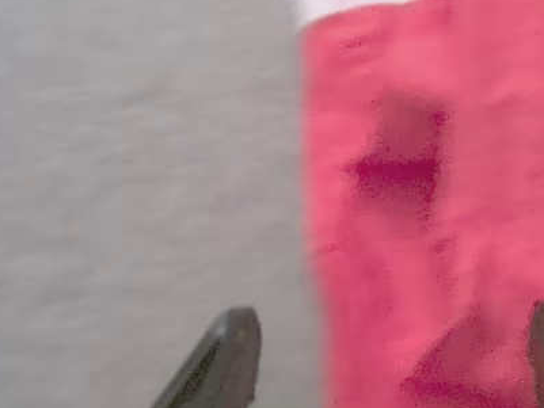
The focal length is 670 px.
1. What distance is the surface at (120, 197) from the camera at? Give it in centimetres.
Around 13.5 cm.
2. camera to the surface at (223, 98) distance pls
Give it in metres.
It's 0.157 m away.
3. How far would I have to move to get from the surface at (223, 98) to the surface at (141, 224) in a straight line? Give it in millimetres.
approx 41 mm
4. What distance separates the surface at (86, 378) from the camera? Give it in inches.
4.3 in, roughly.
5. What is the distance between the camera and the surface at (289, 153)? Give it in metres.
0.148 m from the camera.
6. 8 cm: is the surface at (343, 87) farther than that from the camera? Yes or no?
yes
